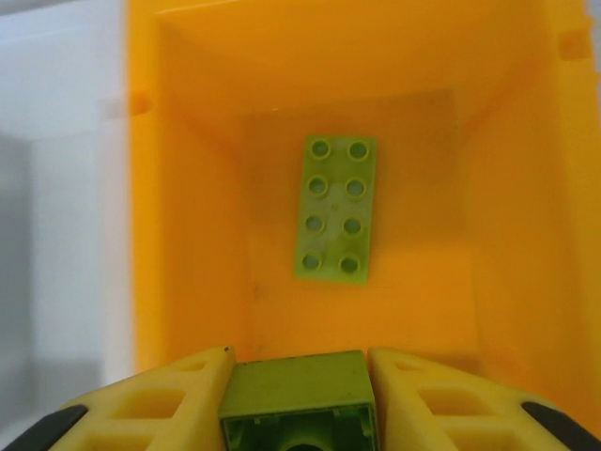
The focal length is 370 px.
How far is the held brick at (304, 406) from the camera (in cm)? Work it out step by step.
Physical size ~ 3.0 cm
Endpoints: (220, 414), (375, 400)
Size in the image = sqrt((375 - 220)**2 + (414 - 400)**2) = 156 px
Depth = focal length * physical size / size in the image = 370 * 3.0 / 156 = 7.1 cm
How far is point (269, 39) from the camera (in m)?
0.129
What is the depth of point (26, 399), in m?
0.187
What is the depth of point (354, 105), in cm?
16.8
